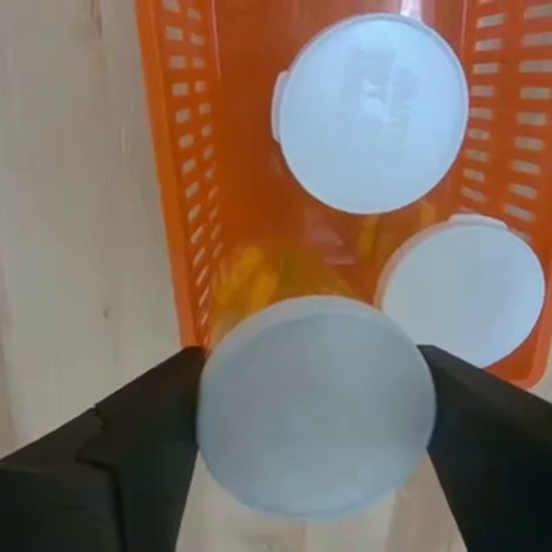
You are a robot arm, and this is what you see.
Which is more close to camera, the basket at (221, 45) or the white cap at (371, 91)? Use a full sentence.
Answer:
Looking at the basket at (221, 45) and the white cap at (371, 91), what sits nearer the lens is the white cap.
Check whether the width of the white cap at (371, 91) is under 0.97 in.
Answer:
no
